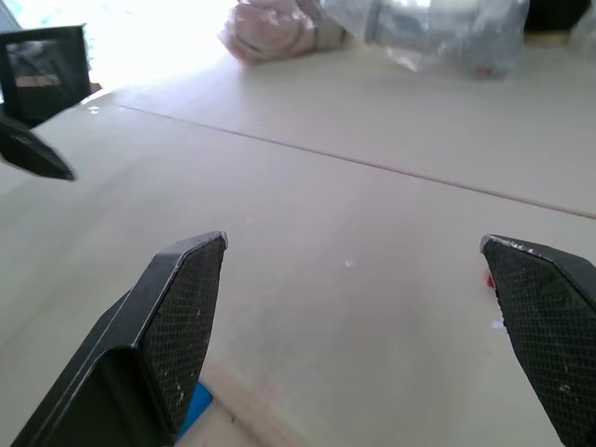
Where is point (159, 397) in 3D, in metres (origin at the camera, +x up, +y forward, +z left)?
(-0.030, 0.062, 0.023)

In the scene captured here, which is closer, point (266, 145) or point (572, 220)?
point (572, 220)

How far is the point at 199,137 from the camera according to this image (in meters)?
0.420

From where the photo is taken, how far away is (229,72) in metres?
0.554

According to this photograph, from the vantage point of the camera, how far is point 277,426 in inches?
7.06

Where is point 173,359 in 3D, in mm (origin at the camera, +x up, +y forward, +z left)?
(-25, 67, 22)

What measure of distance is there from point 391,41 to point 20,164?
1.197 ft

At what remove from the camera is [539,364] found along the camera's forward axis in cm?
7.5

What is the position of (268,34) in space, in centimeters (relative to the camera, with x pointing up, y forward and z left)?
(25.6, 49.6, 3.4)

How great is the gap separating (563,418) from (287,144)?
32.4 centimetres

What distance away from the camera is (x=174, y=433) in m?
0.067

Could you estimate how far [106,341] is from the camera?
5.7 centimetres

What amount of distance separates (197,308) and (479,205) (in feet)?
0.737

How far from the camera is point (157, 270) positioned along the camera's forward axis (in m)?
0.072

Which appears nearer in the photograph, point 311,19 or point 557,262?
point 557,262

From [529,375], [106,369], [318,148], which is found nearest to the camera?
[106,369]

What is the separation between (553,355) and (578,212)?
0.200 metres

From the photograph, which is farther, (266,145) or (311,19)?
(311,19)

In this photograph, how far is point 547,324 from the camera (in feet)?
0.240

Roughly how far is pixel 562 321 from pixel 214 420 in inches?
6.71

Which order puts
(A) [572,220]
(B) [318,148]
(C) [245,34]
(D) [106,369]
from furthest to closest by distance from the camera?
(C) [245,34]
(B) [318,148]
(A) [572,220]
(D) [106,369]

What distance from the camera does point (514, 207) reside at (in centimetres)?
23.8

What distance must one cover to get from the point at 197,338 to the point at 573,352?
73 mm
